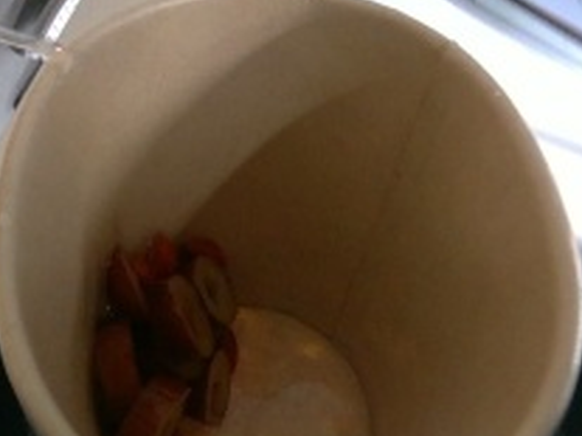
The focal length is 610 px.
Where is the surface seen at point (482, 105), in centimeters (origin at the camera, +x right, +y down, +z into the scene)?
(2.7, -1.6, 9.2)

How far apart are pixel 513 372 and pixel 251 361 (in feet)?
0.253

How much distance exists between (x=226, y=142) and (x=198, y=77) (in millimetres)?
22

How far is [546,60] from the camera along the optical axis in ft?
4.686

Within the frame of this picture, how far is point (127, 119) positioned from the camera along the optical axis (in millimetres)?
94

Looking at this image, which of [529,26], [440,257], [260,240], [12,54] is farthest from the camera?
[12,54]

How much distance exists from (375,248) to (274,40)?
0.051 metres

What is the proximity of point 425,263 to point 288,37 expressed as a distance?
0.149 feet

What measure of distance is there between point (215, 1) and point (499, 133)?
0.149 ft

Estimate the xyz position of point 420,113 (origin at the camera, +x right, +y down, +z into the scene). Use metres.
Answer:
(0.020, -0.017, 0.102)

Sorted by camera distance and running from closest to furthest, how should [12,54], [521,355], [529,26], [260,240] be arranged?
1. [521,355]
2. [260,240]
3. [529,26]
4. [12,54]

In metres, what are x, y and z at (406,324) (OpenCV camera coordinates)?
(0.022, 0.021, 0.123)

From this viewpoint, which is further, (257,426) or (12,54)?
(12,54)

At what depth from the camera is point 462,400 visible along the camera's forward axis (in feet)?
0.303

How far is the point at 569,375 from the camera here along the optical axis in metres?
0.072

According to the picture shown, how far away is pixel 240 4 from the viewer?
9.3cm

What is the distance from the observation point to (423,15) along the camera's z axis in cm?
140.1

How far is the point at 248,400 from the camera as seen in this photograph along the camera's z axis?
13.6 centimetres

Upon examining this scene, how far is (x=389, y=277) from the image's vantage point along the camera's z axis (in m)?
0.129

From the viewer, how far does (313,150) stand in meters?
0.126

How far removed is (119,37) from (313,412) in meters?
0.094
